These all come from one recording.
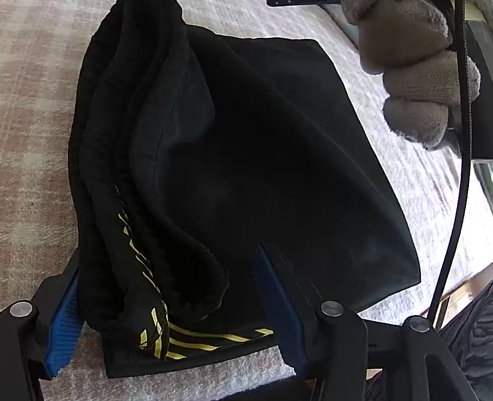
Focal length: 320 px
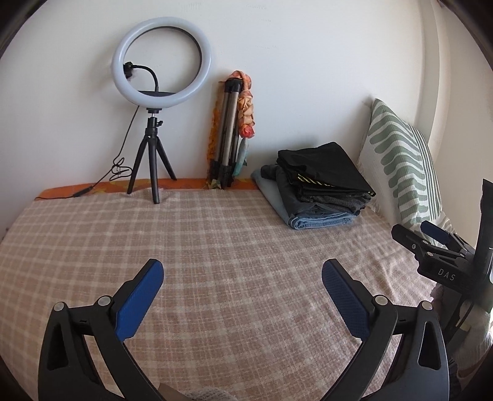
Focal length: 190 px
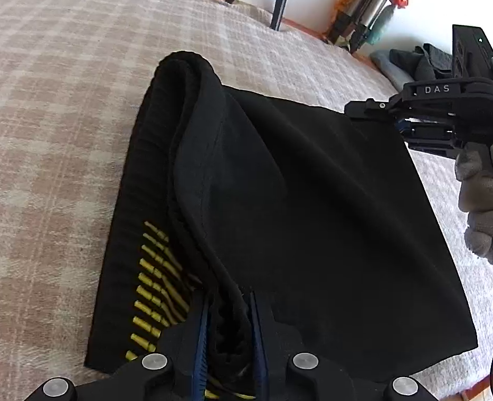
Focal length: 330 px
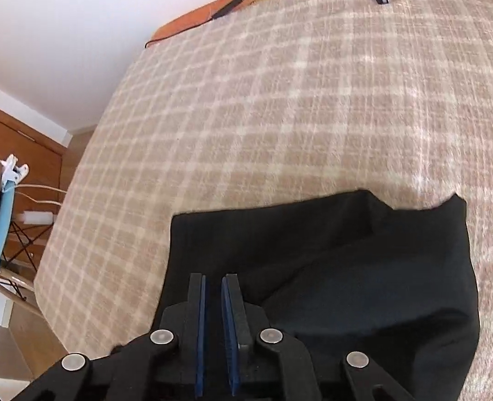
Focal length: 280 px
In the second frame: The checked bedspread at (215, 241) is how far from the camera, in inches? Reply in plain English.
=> About 13.6 in from the camera.
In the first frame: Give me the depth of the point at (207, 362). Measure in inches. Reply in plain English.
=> Its depth is about 4.9 in.
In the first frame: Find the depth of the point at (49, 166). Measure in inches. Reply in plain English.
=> I'd estimate 5.2 in.
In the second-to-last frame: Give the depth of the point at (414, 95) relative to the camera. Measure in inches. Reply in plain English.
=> Looks like 8.5 in.
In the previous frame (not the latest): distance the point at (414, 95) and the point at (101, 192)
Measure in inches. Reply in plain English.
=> I'd say 8.9 in.
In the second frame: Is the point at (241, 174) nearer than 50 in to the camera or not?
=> yes
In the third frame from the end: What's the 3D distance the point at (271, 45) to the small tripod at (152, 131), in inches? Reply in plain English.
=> Straight line: 16.2 in.
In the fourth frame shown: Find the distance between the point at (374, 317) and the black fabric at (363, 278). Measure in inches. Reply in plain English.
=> 0.9 in
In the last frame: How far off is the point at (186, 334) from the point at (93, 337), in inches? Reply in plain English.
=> Estimated: 10.7 in.
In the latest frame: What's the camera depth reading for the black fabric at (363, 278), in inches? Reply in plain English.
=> Close to 5.5 in.
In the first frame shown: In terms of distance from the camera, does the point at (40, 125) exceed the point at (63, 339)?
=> yes
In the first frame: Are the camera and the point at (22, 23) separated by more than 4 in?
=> yes
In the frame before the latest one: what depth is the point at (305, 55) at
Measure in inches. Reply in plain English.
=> Close to 17.5 in.
